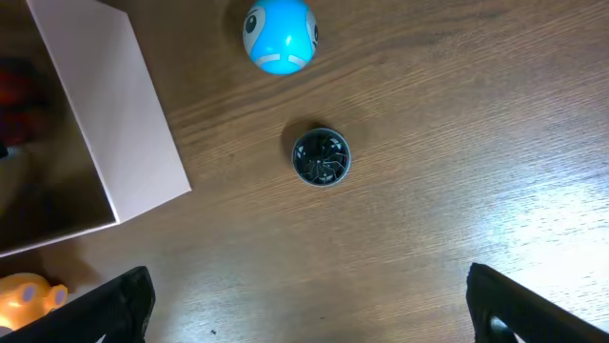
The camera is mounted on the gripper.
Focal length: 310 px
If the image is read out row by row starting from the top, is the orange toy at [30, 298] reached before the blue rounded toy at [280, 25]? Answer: no
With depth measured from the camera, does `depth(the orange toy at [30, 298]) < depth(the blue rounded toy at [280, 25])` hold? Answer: no
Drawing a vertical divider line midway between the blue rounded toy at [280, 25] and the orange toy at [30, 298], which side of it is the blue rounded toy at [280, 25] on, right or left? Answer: right
